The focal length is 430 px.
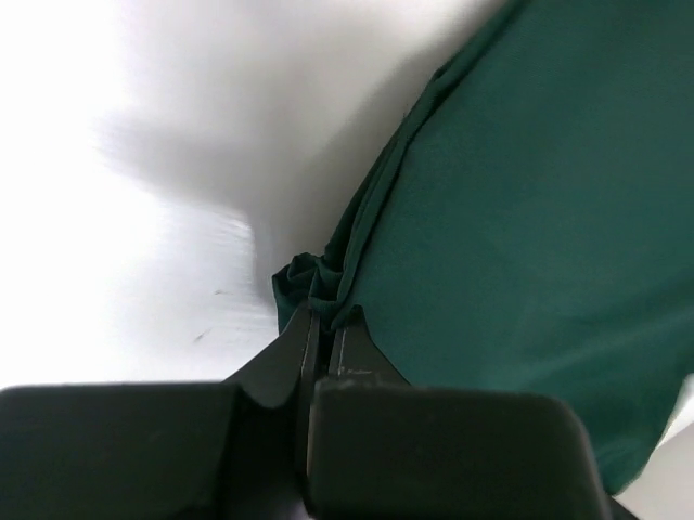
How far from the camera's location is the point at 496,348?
0.804 ft

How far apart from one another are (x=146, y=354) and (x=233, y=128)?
10.4 cm

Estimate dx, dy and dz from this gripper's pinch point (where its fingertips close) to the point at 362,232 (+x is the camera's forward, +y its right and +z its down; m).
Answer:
(0.006, 0.012, -0.028)

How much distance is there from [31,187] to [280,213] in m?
0.07

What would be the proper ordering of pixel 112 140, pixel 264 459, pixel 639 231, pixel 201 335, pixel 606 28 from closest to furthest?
1. pixel 264 459
2. pixel 112 140
3. pixel 606 28
4. pixel 201 335
5. pixel 639 231

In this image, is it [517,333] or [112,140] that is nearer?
[112,140]

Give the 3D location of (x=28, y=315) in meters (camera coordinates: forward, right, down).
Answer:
(0.147, -0.111, 0.018)

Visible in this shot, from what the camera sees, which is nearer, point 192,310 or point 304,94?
point 304,94

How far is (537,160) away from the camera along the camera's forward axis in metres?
0.17

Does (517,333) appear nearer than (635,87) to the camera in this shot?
No

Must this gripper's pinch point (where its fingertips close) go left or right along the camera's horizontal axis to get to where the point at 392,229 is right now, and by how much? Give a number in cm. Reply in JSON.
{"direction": "right", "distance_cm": 2.4}

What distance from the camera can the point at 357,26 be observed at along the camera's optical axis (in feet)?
0.41

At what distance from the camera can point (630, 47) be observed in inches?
5.90

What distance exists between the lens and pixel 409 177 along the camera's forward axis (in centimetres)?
15.5

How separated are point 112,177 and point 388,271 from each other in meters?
0.11

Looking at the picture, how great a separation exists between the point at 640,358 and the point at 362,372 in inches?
13.02

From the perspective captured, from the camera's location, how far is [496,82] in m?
0.14

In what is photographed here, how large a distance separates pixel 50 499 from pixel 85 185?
0.12 metres

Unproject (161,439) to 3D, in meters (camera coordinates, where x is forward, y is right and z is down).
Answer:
(0.032, -0.014, 0.013)

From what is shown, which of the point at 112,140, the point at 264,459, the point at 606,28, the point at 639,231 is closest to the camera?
the point at 264,459

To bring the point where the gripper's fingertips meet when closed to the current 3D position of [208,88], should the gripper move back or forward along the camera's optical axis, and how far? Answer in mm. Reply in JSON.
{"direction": "back", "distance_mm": 28}

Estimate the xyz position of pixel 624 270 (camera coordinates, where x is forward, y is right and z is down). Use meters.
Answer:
(0.245, 0.161, 0.004)

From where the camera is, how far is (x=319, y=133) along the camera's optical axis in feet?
0.47

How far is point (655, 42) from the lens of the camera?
152 mm

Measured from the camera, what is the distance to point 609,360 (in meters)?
0.31

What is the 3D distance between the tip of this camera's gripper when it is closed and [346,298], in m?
0.01

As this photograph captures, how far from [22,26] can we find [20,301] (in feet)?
0.29
